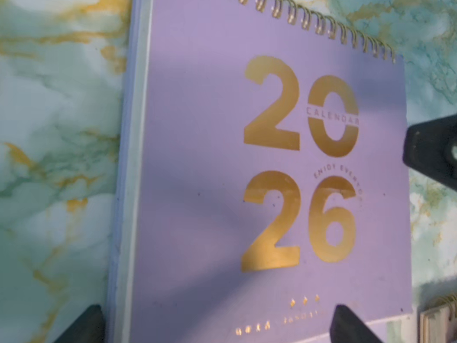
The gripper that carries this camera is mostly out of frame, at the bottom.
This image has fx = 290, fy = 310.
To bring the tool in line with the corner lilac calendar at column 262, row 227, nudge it right.
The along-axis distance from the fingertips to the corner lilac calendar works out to 3.0 cm.
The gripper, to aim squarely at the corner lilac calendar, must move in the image up.
